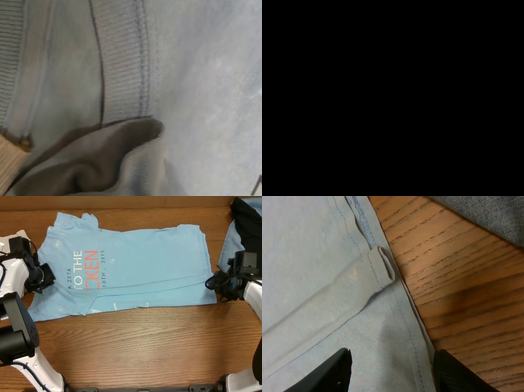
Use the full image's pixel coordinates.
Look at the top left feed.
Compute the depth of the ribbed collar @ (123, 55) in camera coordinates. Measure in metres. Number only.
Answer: 0.109
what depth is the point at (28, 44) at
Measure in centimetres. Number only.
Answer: 10.3
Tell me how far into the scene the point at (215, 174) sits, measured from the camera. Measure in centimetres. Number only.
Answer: 12.7
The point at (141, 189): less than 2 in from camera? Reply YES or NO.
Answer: NO
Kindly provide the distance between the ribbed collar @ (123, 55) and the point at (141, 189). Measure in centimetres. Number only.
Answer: 5.3
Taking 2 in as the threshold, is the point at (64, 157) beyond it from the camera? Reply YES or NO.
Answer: YES
